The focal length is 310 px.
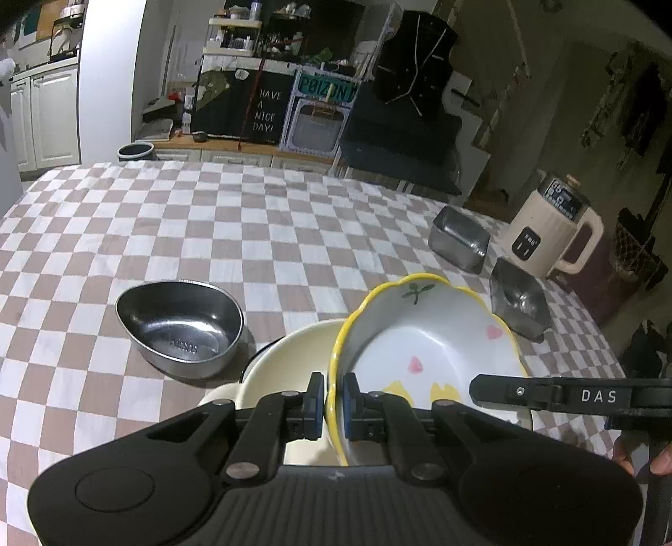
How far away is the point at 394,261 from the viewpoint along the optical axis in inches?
17.59

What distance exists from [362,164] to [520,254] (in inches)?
52.29

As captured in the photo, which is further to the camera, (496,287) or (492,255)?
(492,255)

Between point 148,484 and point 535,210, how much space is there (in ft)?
2.307

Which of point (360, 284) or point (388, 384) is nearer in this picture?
point (388, 384)

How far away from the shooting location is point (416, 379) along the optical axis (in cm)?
18.4

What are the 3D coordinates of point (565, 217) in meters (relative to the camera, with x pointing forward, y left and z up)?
(0.486, -0.463, 0.179)

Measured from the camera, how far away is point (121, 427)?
19.5 centimetres

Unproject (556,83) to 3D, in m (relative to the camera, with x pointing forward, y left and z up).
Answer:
(1.729, -1.984, 2.005)

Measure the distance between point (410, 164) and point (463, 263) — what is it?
165.0cm

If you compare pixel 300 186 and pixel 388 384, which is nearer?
pixel 388 384

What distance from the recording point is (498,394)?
0.170 m

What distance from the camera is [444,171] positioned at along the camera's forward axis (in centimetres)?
201.9

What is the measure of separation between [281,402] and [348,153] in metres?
1.863

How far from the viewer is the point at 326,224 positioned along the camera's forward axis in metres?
0.466

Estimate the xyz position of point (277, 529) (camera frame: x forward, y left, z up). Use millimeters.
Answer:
(43, 10, -38)

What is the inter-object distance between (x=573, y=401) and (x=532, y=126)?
119.05 inches

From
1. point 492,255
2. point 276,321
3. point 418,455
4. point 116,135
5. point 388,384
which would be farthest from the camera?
point 116,135

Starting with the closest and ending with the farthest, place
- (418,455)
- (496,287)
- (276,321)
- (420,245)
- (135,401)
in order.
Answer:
(418,455) → (135,401) → (276,321) → (496,287) → (420,245)

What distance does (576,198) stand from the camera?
45.6 cm

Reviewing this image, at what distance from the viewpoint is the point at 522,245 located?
1.878 ft

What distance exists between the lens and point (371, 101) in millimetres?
1624

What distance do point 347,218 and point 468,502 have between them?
18.93 inches
